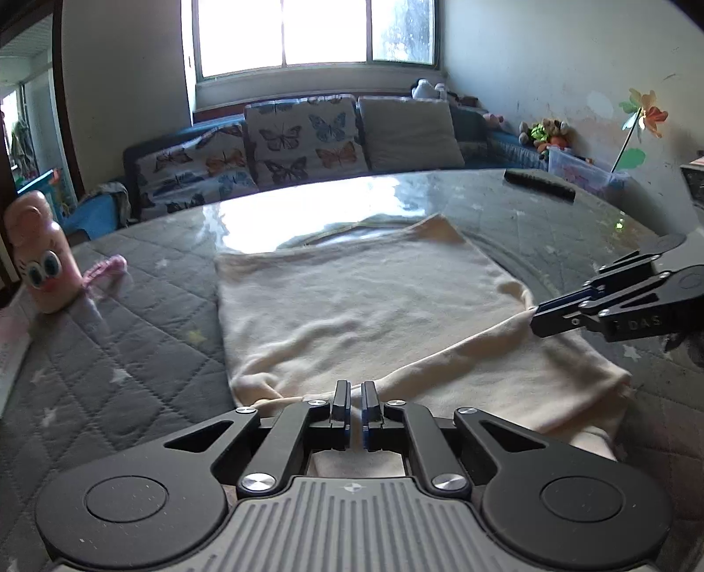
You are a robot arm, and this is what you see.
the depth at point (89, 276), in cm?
about 32.5 centimeters

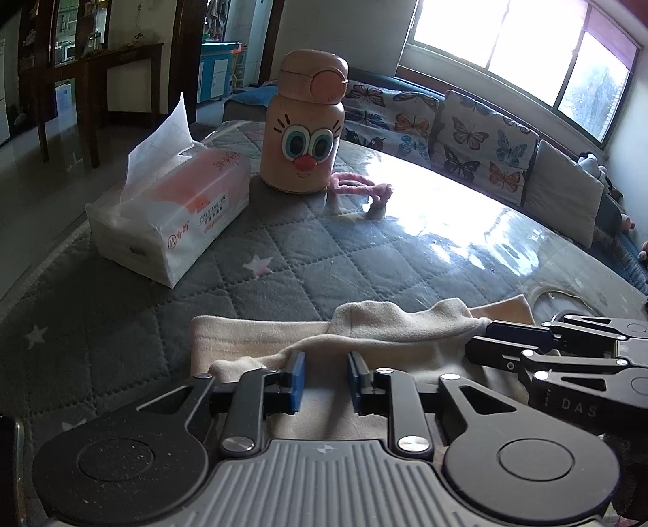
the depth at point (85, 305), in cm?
about 16.8 centimeters

